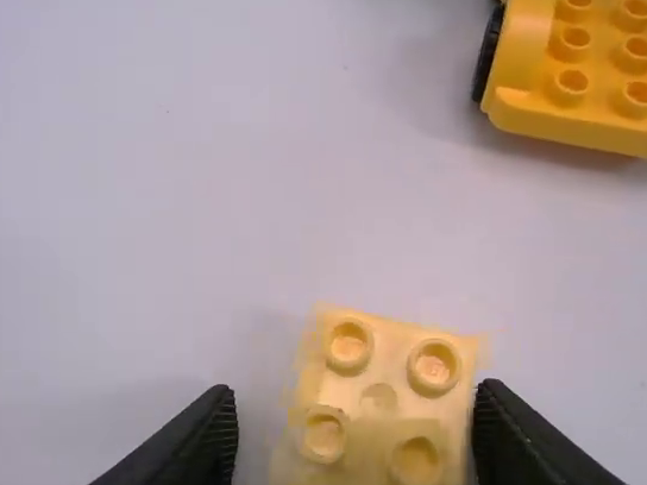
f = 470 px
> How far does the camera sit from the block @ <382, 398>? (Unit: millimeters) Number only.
85
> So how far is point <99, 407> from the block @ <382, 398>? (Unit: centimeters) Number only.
6.6
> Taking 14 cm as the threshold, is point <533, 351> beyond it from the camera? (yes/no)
No.
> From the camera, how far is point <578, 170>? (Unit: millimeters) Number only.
125
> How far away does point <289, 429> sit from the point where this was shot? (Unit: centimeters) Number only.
8.4
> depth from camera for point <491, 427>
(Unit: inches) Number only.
3.2
